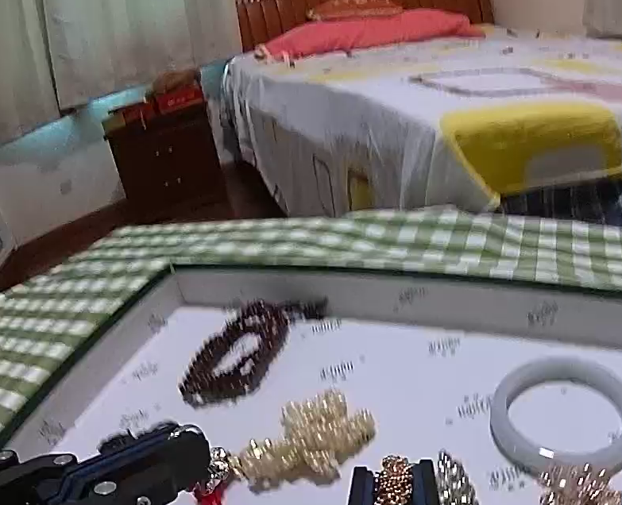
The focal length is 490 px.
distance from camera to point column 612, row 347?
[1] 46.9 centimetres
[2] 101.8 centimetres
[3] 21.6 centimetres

[3]

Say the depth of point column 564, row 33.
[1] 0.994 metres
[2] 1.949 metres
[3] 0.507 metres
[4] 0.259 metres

[2]

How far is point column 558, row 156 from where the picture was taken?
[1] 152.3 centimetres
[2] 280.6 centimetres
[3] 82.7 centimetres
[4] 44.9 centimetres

[4]

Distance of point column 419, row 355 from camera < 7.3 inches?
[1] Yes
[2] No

[2]

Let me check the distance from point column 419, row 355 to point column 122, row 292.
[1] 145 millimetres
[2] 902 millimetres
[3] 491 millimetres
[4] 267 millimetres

[4]

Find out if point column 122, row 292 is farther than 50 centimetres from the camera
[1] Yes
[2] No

[2]

